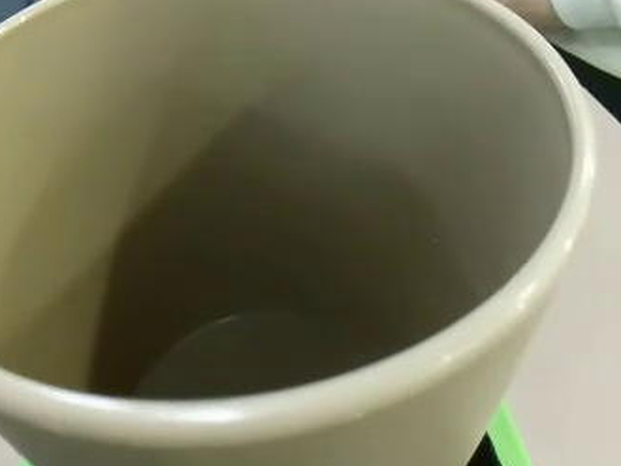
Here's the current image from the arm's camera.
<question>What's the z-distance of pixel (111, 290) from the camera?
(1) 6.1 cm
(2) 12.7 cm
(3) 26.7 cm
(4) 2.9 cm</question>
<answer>2</answer>
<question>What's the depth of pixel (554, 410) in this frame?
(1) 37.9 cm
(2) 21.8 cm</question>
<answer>2</answer>
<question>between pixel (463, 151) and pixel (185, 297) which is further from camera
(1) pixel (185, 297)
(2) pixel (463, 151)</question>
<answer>1</answer>
